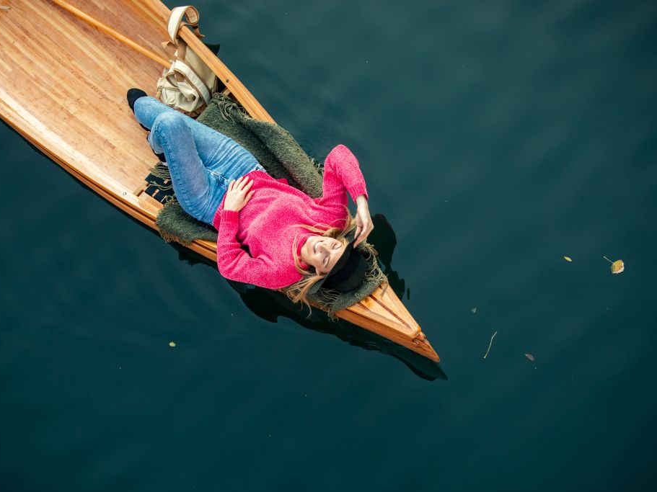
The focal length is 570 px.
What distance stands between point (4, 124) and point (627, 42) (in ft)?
16.6

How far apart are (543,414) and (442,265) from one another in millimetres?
1302

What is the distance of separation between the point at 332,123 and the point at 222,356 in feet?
6.56

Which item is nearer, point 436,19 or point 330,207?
point 330,207

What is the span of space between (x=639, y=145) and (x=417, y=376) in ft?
8.31

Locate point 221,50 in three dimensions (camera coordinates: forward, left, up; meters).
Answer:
(4.63, 0.87, 1.60)

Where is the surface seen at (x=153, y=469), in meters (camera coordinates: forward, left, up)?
(4.05, 1.25, -1.60)

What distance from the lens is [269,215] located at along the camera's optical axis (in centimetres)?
334

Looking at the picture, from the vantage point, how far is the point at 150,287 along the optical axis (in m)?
4.27

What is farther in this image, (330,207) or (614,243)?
(614,243)

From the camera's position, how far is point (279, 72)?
4.58 meters

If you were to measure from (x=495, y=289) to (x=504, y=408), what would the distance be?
880 mm

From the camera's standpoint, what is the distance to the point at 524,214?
4.48m

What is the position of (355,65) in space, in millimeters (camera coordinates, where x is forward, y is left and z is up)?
(4676, -218, 1477)

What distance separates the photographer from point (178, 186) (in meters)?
3.49

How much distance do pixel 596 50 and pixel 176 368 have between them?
420 cm

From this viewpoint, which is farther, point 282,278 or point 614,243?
point 614,243

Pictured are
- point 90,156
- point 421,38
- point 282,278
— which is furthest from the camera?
point 421,38

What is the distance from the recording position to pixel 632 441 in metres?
4.15

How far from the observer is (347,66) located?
467cm

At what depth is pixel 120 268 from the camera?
428 cm

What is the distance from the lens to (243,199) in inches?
135

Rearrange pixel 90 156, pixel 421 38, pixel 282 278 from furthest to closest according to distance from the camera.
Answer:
pixel 421 38
pixel 90 156
pixel 282 278
